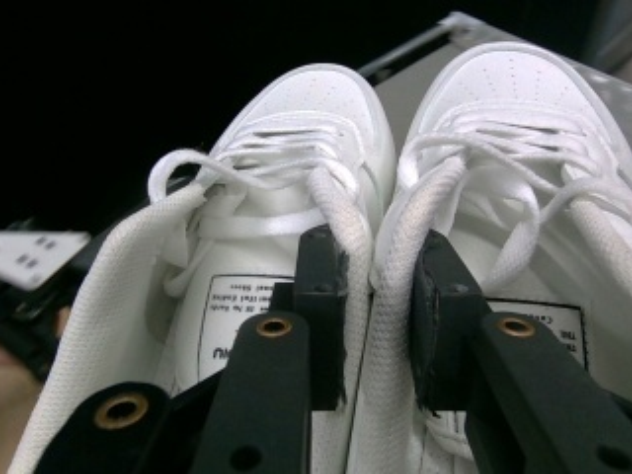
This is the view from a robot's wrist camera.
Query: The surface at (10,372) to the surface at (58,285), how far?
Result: roughly 0.229 metres
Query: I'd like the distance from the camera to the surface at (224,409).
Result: Estimated at 0.054 metres.
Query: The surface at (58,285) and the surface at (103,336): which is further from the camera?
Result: The surface at (58,285) is the more distant one.
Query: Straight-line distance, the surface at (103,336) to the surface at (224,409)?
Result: Somewhere around 0.059 metres.
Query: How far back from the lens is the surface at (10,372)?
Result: 0.511 metres from the camera.
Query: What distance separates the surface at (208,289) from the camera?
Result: 0.151 metres.
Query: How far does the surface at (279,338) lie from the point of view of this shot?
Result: Its depth is about 0.068 metres.
